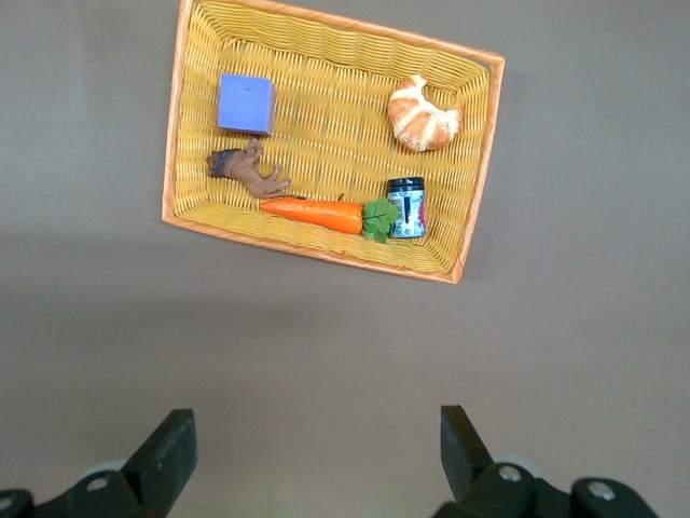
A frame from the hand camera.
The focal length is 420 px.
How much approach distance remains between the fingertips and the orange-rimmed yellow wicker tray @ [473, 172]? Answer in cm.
38.6 cm

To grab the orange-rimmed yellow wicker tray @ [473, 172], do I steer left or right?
right

